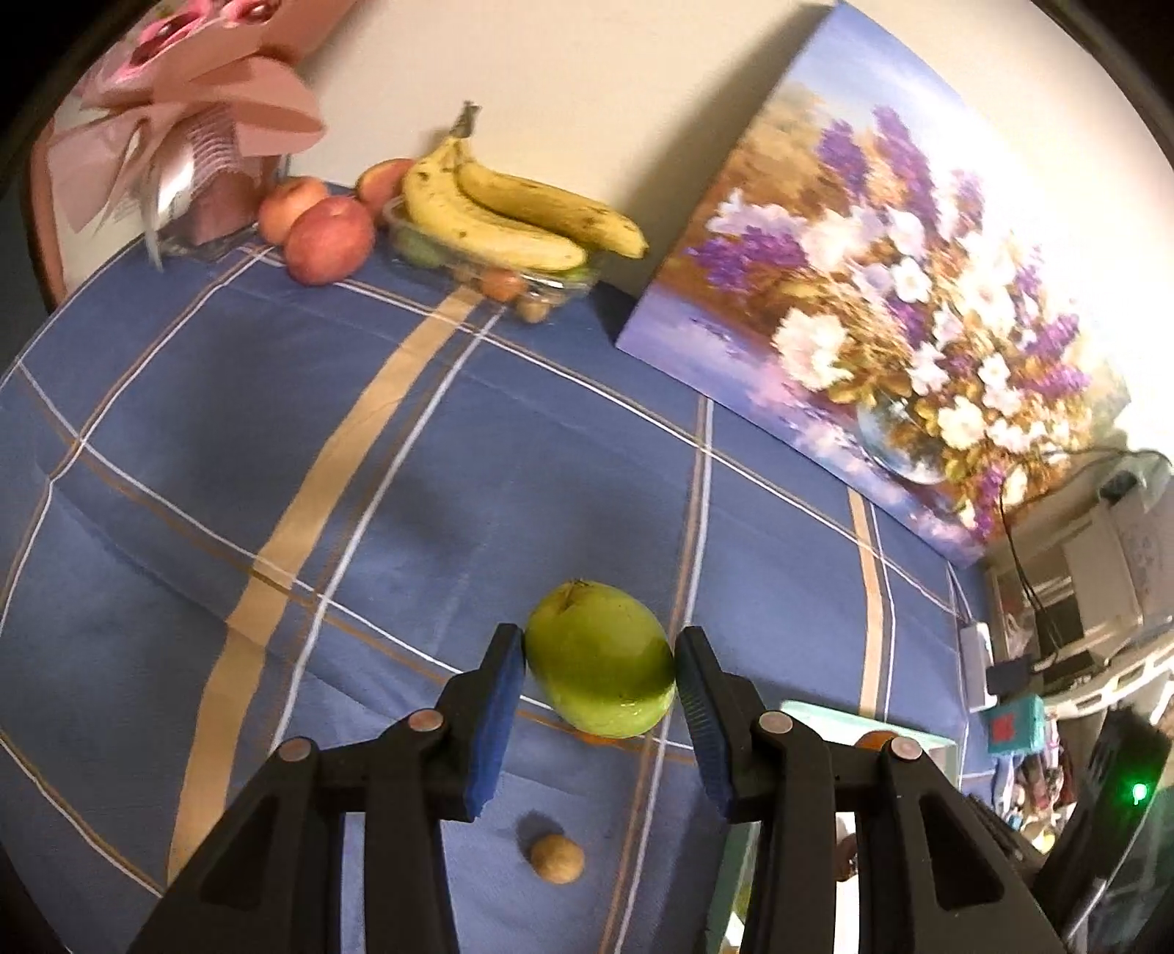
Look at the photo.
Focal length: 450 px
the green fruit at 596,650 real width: 0.03 m
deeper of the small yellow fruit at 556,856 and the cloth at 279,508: the cloth
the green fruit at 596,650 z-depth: 0.10 m
